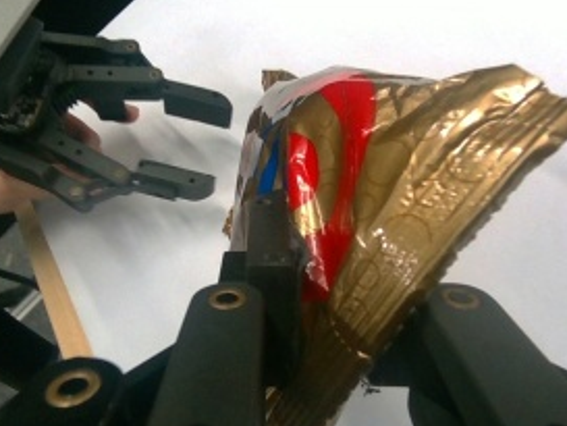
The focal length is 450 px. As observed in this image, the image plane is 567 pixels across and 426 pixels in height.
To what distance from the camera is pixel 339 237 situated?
8.0 centimetres

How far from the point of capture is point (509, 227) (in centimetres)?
18.5

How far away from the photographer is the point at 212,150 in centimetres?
28.8

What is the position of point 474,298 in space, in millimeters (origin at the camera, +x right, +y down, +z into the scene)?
(32, 14, 76)

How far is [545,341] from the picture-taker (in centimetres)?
16.2

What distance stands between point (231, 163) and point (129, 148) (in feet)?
0.328

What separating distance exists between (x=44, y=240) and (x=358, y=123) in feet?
1.003

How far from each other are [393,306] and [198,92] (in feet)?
0.660

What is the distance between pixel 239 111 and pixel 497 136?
237mm

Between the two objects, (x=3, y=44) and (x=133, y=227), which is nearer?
(x=3, y=44)

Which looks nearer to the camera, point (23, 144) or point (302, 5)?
point (23, 144)

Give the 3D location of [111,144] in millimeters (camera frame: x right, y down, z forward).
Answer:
(-132, -53, 341)

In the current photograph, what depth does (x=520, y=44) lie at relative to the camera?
223 millimetres

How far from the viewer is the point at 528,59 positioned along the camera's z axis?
8.54 inches

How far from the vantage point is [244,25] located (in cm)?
33.7

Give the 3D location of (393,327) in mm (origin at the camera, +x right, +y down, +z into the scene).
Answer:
(18, 18, 73)

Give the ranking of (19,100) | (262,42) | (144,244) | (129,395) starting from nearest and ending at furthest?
(129,395)
(19,100)
(144,244)
(262,42)

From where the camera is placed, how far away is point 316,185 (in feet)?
0.276

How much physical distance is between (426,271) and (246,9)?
12.89 inches

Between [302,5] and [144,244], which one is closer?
[144,244]

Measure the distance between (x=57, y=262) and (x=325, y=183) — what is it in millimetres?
275

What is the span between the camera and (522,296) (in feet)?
0.562

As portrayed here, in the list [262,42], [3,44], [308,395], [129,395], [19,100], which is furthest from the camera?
[262,42]
